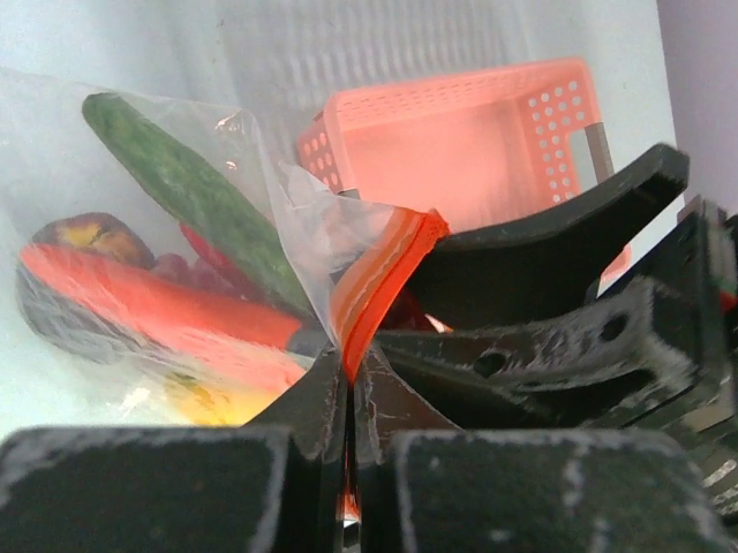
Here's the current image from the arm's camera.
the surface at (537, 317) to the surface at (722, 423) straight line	3.4 inches
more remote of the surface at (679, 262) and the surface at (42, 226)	the surface at (42, 226)
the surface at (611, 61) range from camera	25.0 inches
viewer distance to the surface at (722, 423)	4.1 inches
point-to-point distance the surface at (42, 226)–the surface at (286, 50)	9.0 inches
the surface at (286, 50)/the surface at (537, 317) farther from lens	the surface at (286, 50)
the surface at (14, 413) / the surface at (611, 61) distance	28.4 inches
